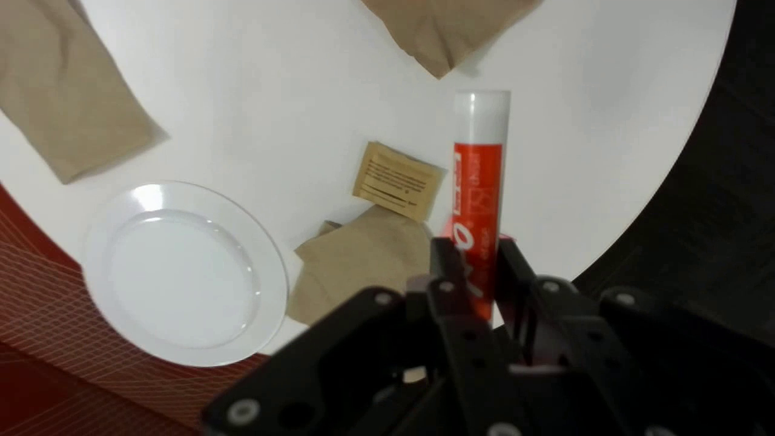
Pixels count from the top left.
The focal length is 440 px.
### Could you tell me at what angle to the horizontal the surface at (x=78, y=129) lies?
2 deg

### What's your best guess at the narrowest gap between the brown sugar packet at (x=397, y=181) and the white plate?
0.09 m

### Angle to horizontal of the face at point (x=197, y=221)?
8 deg

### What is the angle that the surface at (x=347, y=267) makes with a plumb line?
83 deg

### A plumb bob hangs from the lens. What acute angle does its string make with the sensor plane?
69 deg

